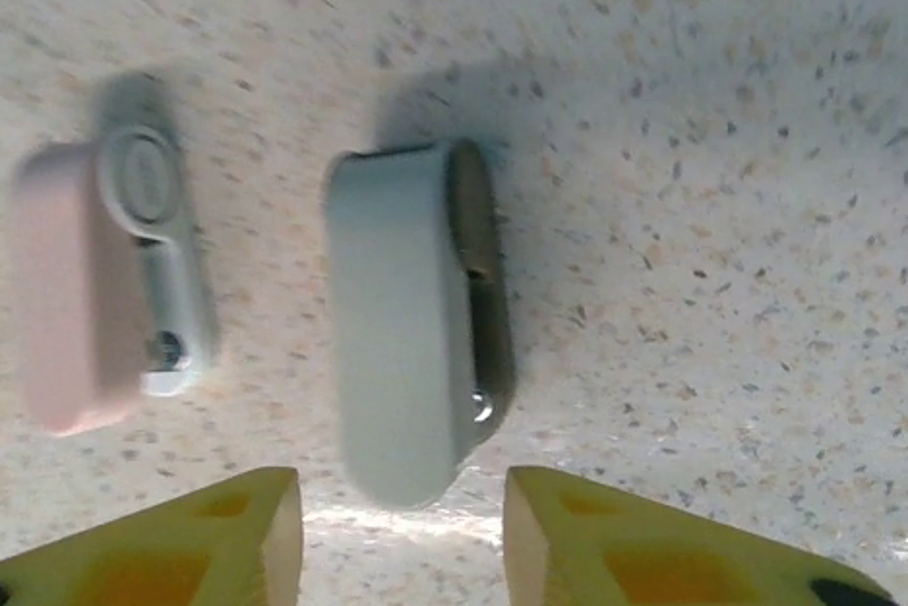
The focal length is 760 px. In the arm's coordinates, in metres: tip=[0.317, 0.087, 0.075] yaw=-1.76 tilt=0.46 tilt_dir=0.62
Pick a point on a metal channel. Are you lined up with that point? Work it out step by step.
Metal channel: at (403, 322)
Where the gripper would land: (483, 384)
Offset right in the picture ≈ -0.012 m
Offset up in the picture ≈ 0.012 m
Picture right, in the arm's axes = (cos(yaw), sin(yaw)) = (cos(-1.76), sin(-1.76)) = (-0.188, -0.982)
Picture up, in the arm's axes = (-sin(yaw), cos(yaw)) = (0.982, -0.188)
Move = offset right × picture right + offset up × picture up = -0.012 × (-0.188, -0.982) + 0.012 × (0.982, -0.188) = (0.014, 0.010) m
Target = tip + move = (0.317, 0.087) + (0.014, 0.010) = (0.331, 0.097) m
Distance to move = √(0.014² + 0.010²) = 0.017 m
Lined up (within 0.02 m)? 0.017 < 0.02, so yes
